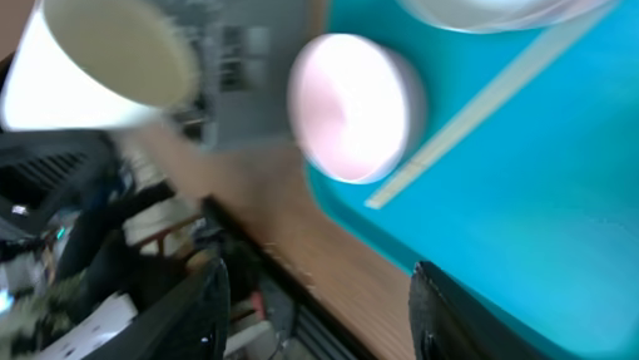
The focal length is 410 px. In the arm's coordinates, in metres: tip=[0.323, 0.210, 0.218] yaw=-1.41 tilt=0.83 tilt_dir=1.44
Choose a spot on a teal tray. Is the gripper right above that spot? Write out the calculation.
Teal tray: at (561, 213)
Going straight down, the gripper lands at: (584, 136)
Offset right in the picture ≈ -0.007 m
Offset up in the picture ≈ -0.053 m
Picture right, in the arm's axes = (cos(yaw), sin(yaw)) = (cos(-1.41), sin(-1.41)) = (0.160, -0.987)
Picture up, in the arm's axes = (-sin(yaw), cos(yaw)) = (0.987, 0.160)
Move = offset right · picture right + offset up · picture up = -0.007 · (0.160, -0.987) + (-0.053) · (0.987, 0.160) = (-0.053, -0.002) m
New position = tip + move = (0.323, 0.210) + (-0.053, -0.002) = (0.270, 0.208) m
Distance to move = √((-0.053)² + (-0.002)²) = 0.053 m
Lined up (within 0.02 m)? 0.053 ≥ 0.02, so no
